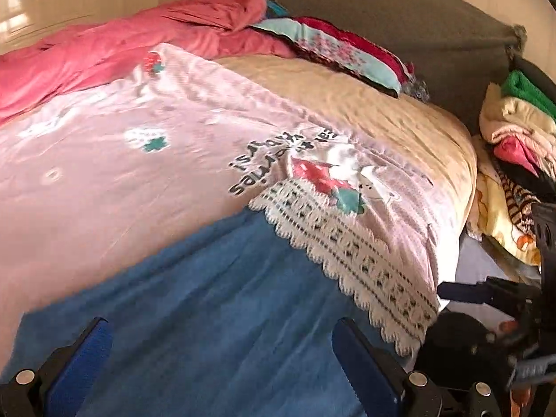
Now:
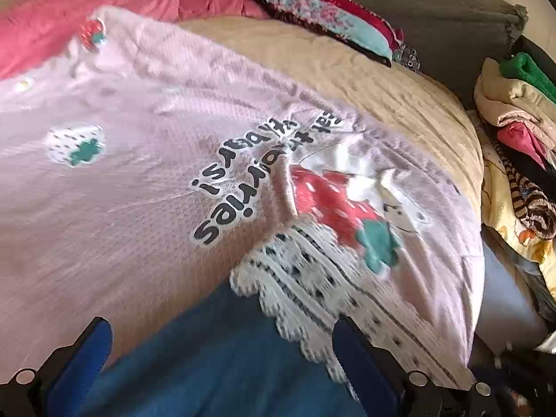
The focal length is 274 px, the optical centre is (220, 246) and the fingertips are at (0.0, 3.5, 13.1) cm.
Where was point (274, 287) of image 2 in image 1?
[274, 208]
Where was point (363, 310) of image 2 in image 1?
[331, 224]
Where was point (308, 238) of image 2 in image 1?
[296, 185]
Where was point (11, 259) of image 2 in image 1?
[100, 198]
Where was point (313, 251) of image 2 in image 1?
[299, 192]
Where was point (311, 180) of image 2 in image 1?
[304, 163]
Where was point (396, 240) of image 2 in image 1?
[365, 201]
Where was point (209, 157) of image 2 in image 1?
[240, 151]
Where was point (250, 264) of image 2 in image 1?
[260, 196]
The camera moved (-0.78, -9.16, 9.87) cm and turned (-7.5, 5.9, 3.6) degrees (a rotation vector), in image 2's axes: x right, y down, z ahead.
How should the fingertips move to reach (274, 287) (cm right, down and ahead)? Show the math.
Same point in image 1: (274, 208)
Lens distortion: small
Corrected for the turn = (274, 208) rotated by (7.5, -5.9, -3.6) degrees = (243, 169)
Disparity in y = 169 - 287 = -118 px
Pixels from centre = 169 - 246 = -77 px
Depth = (focal length × move down - pixels from centre × move ahead) / disparity = (274 × (-9.16) - (-77) × 9.87) / (-118) = (-2509.84 - (-759.99)) / (-118) = -1749.85 / (-118) = 14.8 cm
Right of the camera = (x - centre x) × depth / focal length = (274 - 220) × 14.8 / 274 = 2.9 cm
Down from the camera = (y - centre y) × depth / focal length = (287 - 246) × 14.8 / 274 = 2.2 cm
From the fingertips = (right, down, depth) - fingertips = (2.9, 2.2, 14.8) - (0.0, 3.5, 13.1) = (2.9, -1.3, 1.7) cm
Is that point where the fingertips would close? no
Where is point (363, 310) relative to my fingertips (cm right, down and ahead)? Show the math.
Same point in image 1: (331, 224)
Lens distortion: too large to triangulate
Depth ≈ 13.8 cm
Right of the camera ≈ 8.2 cm
Down from the camera ≈ 3.7 cm
From the fingertips = (right, down, depth) - fingertips = (8.2, 3.7, 13.8) - (0.0, 3.5, 13.1) = (8.2, 0.2, 0.7) cm
Is that point where the fingertips would close? no
